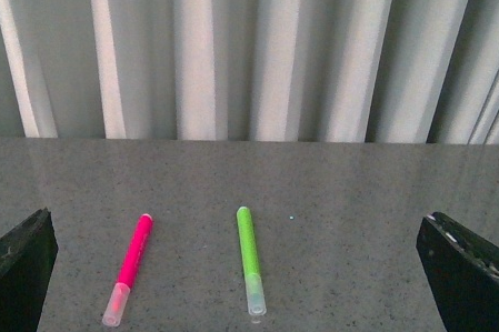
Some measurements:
Figure out the three-component gripper-frame offset to the pink pen.
Options: left: 0.070 m, down: 0.264 m, forward: 0.222 m | right: 0.070 m, up: 0.264 m, forward: 0.222 m | left: 0.070 m, up: 0.264 m, forward: 0.222 m | right: 0.070 m, down: 0.264 m, forward: 0.222 m
left: 0.070 m, down: 0.264 m, forward: 0.222 m
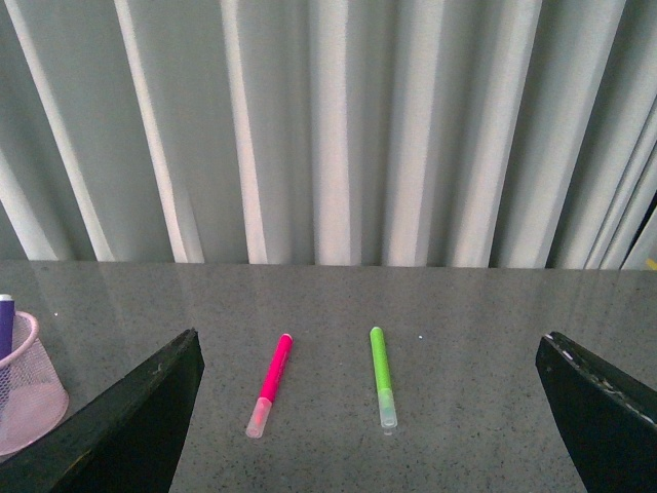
Figure out the three-component gripper-frame offset to the pink pen.
Options: right: 0.065 m, up: 0.264 m, forward: 0.248 m | left: 0.065 m, down: 0.264 m, forward: 0.248 m | left: 0.065 m, up: 0.264 m, forward: 0.248 m | right: 0.065 m, down: 0.264 m, forward: 0.248 m
left: 0.065 m, down: 0.264 m, forward: 0.248 m
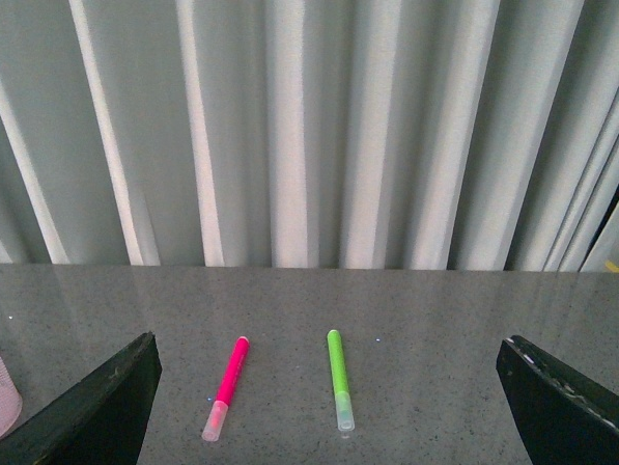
Figure out the three-component gripper-frame offset to the pink pen.
Options: left: 0.071 m, up: 0.264 m, forward: 0.220 m | right: 0.071 m, up: 0.264 m, forward: 0.220 m | left: 0.071 m, down: 0.264 m, forward: 0.220 m | right: 0.071 m, down: 0.264 m, forward: 0.220 m
left: 0.071 m, down: 0.264 m, forward: 0.220 m
